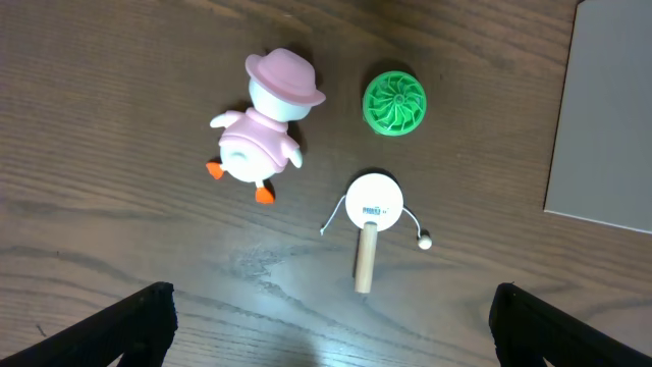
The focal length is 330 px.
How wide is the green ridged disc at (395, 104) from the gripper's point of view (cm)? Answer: 5.2 centimeters
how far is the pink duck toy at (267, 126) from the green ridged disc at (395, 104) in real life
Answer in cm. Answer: 10.1 centimeters
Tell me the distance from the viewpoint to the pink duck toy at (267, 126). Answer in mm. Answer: 251 millimeters
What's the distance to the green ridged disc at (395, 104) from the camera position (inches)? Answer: 10.2 inches
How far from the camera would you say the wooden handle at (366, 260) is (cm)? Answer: 28.1 centimeters
